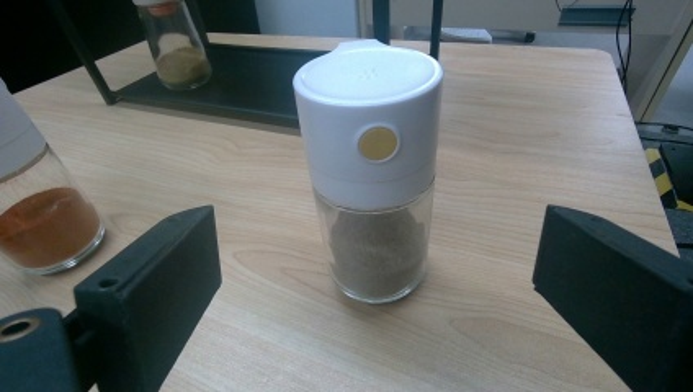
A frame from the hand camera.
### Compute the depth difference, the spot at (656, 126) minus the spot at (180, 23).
101.4 cm

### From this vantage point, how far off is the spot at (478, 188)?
29.5 cm

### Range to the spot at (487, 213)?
27.2 cm

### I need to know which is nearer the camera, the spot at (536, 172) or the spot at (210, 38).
the spot at (536, 172)

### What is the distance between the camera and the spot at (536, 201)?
27.9 cm

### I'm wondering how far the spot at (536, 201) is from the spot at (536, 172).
4.0 cm

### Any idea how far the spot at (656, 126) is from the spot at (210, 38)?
173.7 cm

